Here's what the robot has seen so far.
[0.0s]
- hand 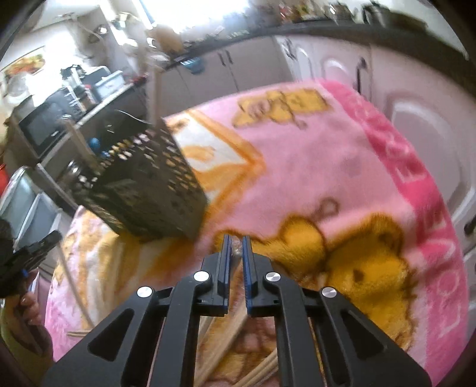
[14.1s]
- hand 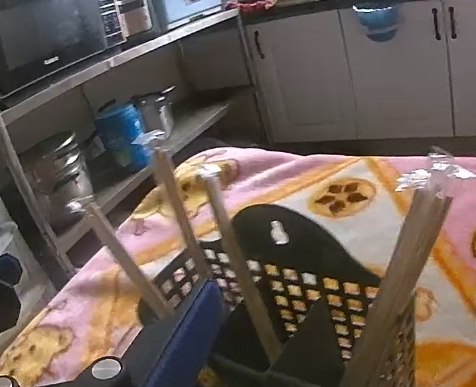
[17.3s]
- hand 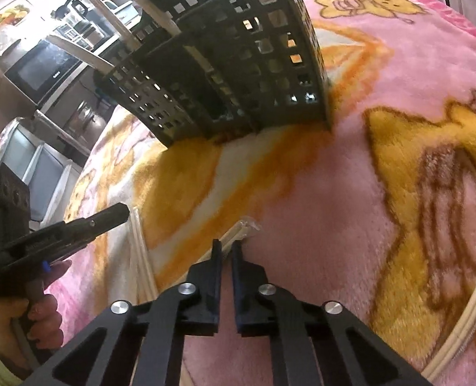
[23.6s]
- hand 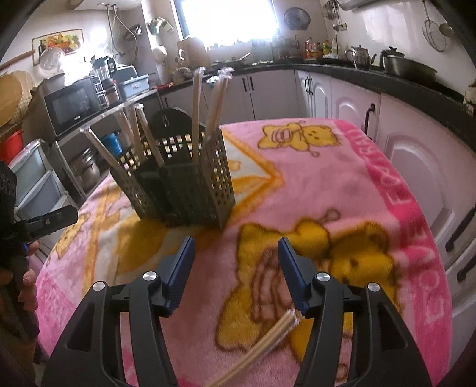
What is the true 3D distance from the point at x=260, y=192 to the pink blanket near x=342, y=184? 14.0 centimeters
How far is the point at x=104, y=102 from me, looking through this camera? 86.2 centimeters
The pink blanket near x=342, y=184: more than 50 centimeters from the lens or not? no
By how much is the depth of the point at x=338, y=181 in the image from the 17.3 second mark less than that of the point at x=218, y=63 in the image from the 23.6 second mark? 118.7 centimeters
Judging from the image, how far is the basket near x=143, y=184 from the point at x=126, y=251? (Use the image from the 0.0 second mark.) 15.7 centimeters
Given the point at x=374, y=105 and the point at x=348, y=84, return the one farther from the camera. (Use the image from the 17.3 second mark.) the point at x=348, y=84
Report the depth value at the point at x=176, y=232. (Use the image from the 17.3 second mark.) 15.8 centimeters
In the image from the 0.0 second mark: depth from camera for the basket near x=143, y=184 13.7 centimeters
